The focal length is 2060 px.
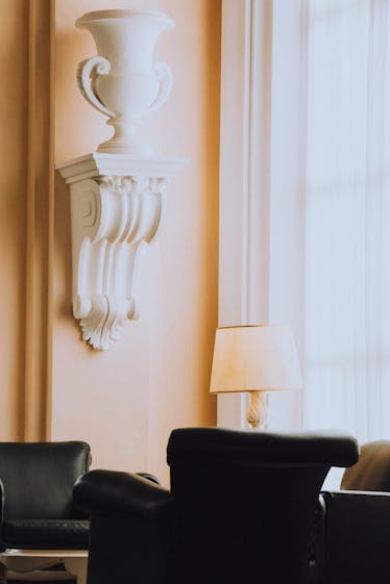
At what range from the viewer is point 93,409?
1010 cm

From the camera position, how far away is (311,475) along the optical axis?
679cm

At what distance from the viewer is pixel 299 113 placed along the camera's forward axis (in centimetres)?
1061

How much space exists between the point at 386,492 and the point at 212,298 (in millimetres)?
2791

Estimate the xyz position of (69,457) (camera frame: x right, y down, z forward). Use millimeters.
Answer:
(-571, 754, 9356)

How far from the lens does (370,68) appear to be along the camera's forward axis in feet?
32.6

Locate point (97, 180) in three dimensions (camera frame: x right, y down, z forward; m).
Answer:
(-0.46, -0.53, 9.75)

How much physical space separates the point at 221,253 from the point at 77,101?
4.23 feet

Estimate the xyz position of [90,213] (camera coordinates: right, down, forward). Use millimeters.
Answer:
(-503, -375, 9891)

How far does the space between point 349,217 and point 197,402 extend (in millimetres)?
1428

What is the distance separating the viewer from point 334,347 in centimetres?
1013

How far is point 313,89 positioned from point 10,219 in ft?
5.59

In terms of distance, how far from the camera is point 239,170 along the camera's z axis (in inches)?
428

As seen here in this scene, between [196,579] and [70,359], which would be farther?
[70,359]

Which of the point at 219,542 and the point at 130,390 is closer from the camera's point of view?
the point at 219,542

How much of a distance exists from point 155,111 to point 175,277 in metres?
0.91

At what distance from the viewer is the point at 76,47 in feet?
33.4

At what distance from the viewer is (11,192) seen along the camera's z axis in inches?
398

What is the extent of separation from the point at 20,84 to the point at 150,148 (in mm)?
721

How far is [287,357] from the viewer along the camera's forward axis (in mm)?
9416

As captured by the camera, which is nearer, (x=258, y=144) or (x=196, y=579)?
(x=196, y=579)
